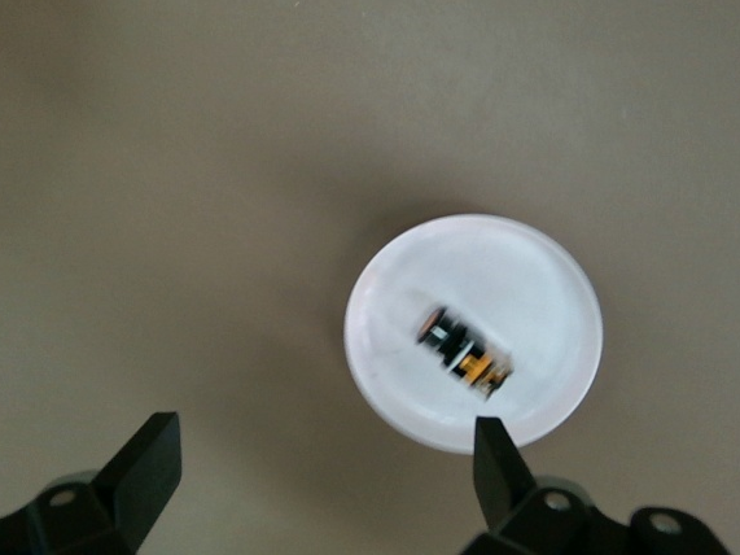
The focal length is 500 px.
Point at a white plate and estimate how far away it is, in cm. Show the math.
Location: (493, 269)
Endpoints: (346, 351), (600, 313)
Apparent span = √((600 − 346)² + (351 − 313)²) = 257 px
Actual span ≈ 18.6 cm
Distance from the camera = focal length × actual span ÷ apparent span = 500 × 18.6 ÷ 257 = 36.2 cm
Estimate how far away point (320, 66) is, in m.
0.362
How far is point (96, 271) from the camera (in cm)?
42.6
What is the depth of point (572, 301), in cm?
35.6
